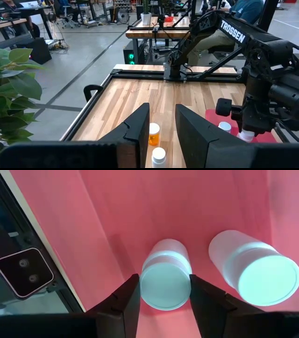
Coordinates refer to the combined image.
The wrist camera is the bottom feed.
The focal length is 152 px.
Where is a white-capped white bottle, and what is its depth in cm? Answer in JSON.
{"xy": [166, 275], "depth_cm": 9.6}
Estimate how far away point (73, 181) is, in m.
0.146
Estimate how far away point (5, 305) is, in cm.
14.8
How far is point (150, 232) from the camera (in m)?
0.162
